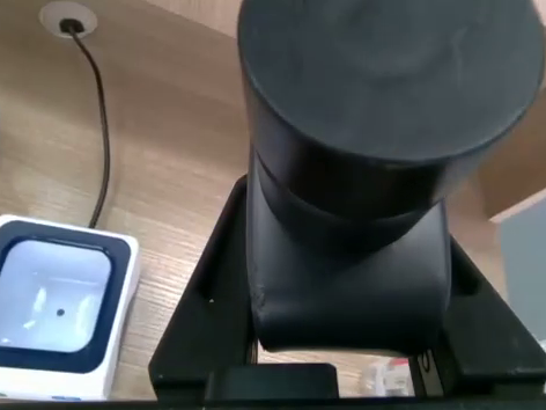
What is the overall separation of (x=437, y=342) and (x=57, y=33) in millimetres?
493

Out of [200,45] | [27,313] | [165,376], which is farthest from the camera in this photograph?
[200,45]

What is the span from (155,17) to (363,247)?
1.672 feet

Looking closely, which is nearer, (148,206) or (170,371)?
(170,371)

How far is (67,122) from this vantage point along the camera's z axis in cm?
38.2

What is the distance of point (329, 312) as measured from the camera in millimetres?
70

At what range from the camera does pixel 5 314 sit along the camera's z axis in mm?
242

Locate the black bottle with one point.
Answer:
[388,146]

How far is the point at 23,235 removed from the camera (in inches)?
10.19

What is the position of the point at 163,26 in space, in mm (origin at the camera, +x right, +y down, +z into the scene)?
(-138, -228, 481)

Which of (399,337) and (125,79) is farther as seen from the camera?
(125,79)

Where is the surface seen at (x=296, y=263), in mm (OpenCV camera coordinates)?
(5, 11, 71)

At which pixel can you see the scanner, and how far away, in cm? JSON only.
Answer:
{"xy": [34, 299], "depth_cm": 25.0}

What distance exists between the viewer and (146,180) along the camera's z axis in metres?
0.38

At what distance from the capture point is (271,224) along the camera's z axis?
73mm

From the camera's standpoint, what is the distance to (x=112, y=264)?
10.70 inches

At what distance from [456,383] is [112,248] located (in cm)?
25.4

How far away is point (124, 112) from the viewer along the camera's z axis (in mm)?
407

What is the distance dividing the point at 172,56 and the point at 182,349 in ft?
1.49
